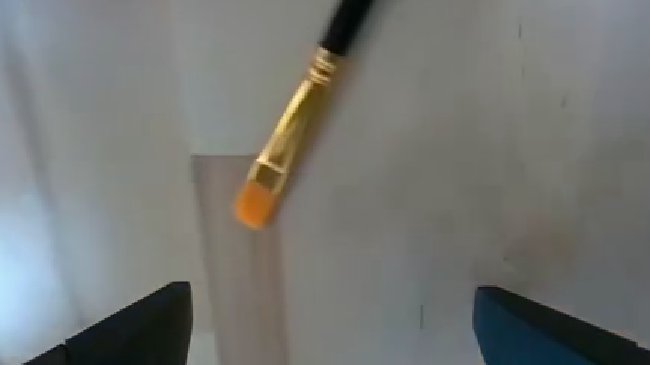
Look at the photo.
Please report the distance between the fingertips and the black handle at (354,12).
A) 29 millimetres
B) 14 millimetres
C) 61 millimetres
C)
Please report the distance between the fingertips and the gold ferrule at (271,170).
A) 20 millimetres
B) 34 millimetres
B)
